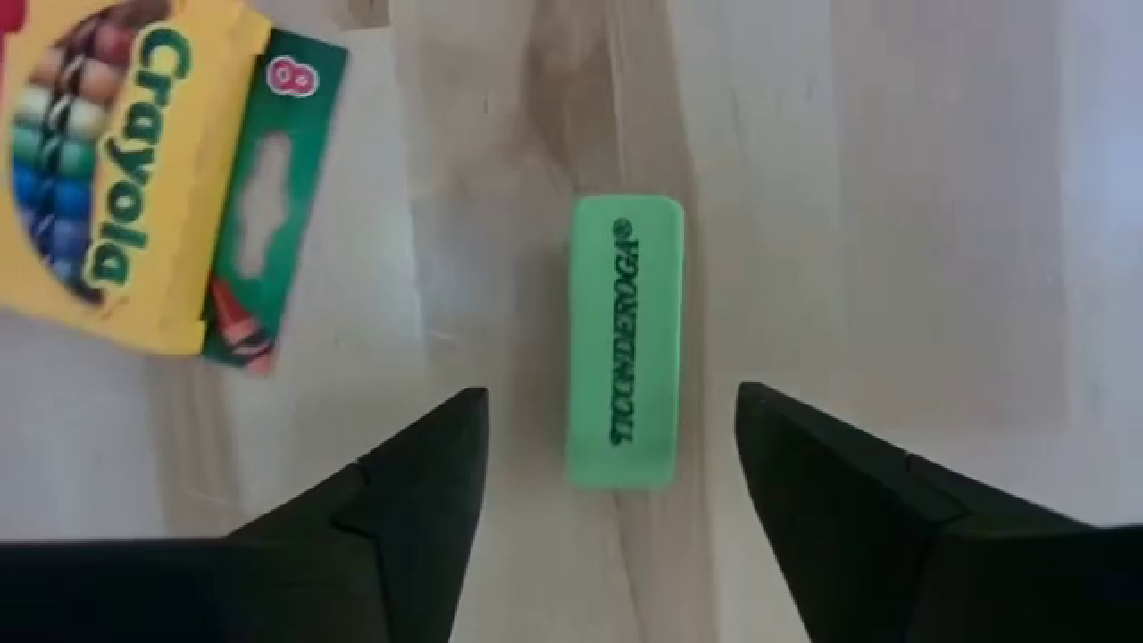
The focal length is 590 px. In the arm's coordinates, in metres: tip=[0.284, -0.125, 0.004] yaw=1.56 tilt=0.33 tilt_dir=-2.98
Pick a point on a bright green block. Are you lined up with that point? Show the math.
Bright green block: pixel (624, 340)
Spot straight below the gripper: (623, 414)
Error right in the picture ≈ 0.000 m
Error up in the picture ≈ 0.014 m
Picture right, in the arm's axes = (cos(yaw), sin(yaw)) = (cos(1.56), sin(1.56)) = (0.011, 1.000)
Picture up, in the arm's axes = (-sin(yaw), cos(yaw)) = (-1.000, 0.011)
Move = error right × picture right + error up × picture up = 0.000 × (0.011, 1.000) + 0.014 × (-1.000, 0.011) = (-0.014, 0.000) m
Target = tip + move = (0.284, -0.125) + (-0.014, 0.000) = (0.270, -0.125) m
Distance to move = √((-0.014)² + 0.000²) = 0.014 m
Lined up (within 0.02 m)? 0.014 < 0.02, so yes
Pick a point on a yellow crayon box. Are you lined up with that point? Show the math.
Yellow crayon box: pixel (136, 170)
Spot straight below the gripper: (623, 414)
Error right in the picture ≈ -0.094 m
Error up in the picture ≈ 0.046 m
Picture right, in the arm's axes = (cos(yaw), sin(yaw)) = (cos(1.56), sin(1.56)) = (0.011, 1.000)
Picture up, in the arm's axes = (-sin(yaw), cos(yaw)) = (-1.000, 0.011)
Move = error right × picture right + error up × picture up = -0.094 × (0.011, 1.000) + 0.046 × (-1.000, 0.011) = (-0.047, -0.093) m
Target = tip + move = (0.284, -0.125) + (-0.047, -0.093) = (0.237, -0.218) m
Distance to move = √((-0.047)² + (-0.093)²) = 0.104 m
Lined up (within 0.02 m)? 0.104 ≥ 0.02, so no
